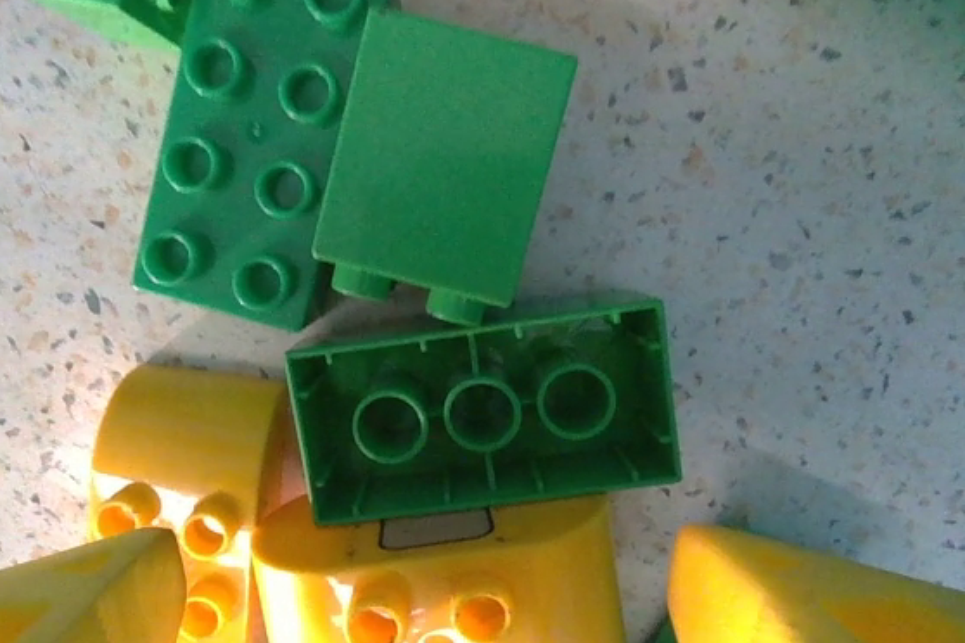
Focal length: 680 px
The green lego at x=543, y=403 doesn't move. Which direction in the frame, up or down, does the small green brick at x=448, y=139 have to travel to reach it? Down.
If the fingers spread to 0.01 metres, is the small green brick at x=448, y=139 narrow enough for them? No.
